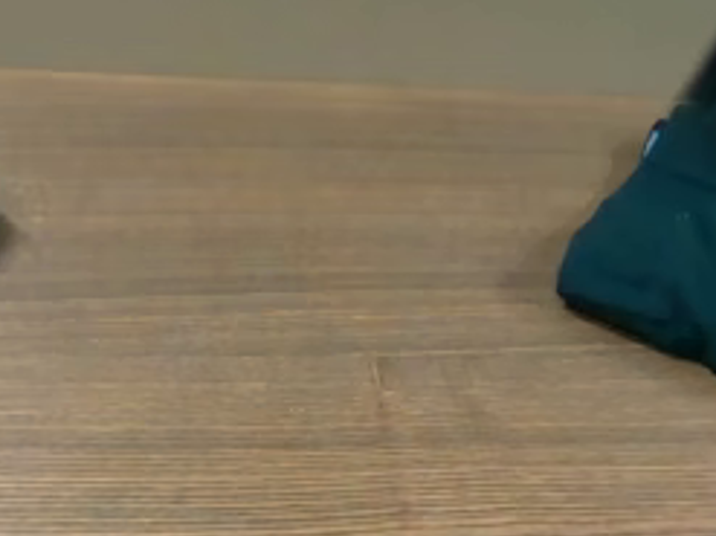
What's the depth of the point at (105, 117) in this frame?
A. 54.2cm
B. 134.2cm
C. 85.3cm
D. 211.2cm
A
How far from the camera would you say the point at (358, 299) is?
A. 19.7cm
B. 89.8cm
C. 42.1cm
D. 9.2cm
C
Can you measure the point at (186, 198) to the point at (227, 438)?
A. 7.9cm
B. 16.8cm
B
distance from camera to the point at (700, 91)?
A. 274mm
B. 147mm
A
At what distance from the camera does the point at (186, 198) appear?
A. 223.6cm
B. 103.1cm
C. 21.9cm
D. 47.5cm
D
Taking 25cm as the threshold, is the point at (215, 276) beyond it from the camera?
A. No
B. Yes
B
